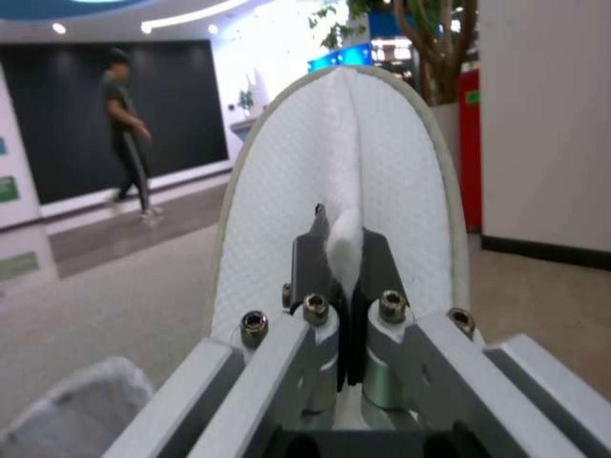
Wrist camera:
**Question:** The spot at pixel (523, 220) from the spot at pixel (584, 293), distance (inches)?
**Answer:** Around 11.9 in, point to point.

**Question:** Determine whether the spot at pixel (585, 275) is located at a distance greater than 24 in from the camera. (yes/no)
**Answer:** Yes

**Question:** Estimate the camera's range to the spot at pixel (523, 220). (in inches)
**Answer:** Looks like 47.2 in.

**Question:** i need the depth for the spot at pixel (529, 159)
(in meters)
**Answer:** That's 1.150 m.

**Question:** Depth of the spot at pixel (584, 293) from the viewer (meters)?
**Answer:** 0.954 m or so.

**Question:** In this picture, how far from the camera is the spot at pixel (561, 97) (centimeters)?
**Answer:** 105.0 cm.

